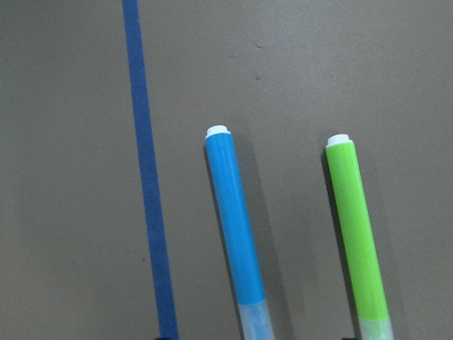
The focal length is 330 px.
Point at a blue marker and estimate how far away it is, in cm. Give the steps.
Pixel: (255, 319)
Endpoints: (224, 236), (251, 231)
Size in pixels = sqrt((251 - 224)^2 + (236 - 231)^2) = 27 px
True size: about 1.4 cm
Depth = focal length * true size / size in pixels = 330 * 1.4 / 27 = 17.1 cm
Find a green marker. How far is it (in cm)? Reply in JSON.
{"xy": [340, 149], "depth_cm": 17.7}
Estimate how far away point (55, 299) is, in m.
0.18
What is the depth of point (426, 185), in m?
0.19
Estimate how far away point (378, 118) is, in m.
0.19
